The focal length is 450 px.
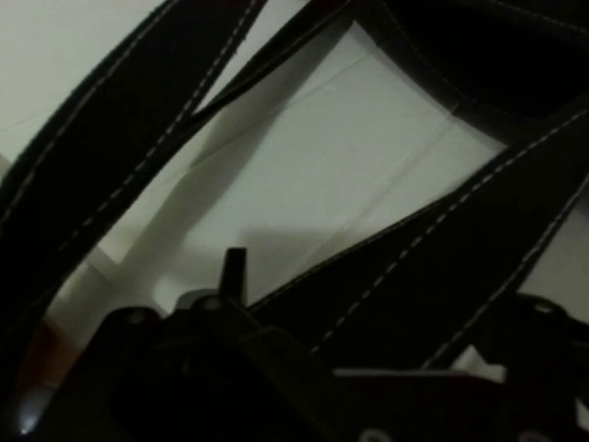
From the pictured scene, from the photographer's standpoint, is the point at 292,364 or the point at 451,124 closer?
the point at 292,364

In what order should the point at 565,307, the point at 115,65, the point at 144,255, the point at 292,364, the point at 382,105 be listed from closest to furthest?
the point at 292,364 < the point at 115,65 < the point at 144,255 < the point at 565,307 < the point at 382,105

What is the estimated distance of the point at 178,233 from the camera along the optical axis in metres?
0.216

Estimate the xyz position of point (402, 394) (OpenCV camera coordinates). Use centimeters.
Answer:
(2.1, 3.5, 9.1)

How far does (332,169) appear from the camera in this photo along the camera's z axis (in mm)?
266

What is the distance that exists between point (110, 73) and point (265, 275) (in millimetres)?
123

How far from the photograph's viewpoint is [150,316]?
111 mm

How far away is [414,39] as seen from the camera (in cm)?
32.7

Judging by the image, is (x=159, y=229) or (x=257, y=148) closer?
(x=159, y=229)

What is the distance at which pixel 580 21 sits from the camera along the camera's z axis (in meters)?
0.260

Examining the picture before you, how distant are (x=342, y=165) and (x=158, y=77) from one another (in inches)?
6.21

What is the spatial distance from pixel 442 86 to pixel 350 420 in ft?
1.007

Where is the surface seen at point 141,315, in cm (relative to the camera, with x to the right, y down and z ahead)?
(-3.8, 2.4, 11.0)

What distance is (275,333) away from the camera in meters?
0.099

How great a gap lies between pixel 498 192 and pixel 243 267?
0.079m

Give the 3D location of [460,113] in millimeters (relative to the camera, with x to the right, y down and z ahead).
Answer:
(117, -76, 329)

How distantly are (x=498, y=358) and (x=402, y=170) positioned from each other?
0.161 meters

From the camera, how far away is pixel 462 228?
0.135 meters

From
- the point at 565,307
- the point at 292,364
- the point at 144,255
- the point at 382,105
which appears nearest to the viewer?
the point at 292,364

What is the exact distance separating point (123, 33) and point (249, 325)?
0.886ft

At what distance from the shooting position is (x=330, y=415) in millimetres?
74

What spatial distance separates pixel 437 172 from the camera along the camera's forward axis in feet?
0.938

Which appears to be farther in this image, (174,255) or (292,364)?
(174,255)
